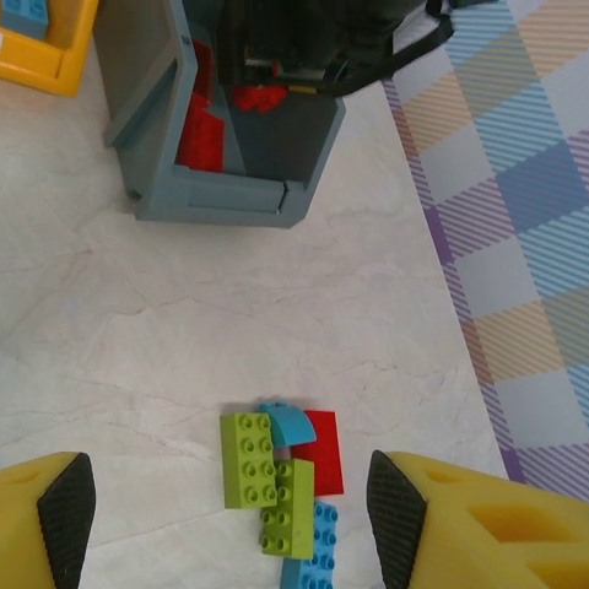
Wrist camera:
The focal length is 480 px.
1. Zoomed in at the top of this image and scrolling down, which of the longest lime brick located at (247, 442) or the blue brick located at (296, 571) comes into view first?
the longest lime brick
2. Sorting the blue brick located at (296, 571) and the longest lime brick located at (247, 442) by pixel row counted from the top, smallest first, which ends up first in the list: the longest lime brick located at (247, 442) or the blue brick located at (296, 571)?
the longest lime brick
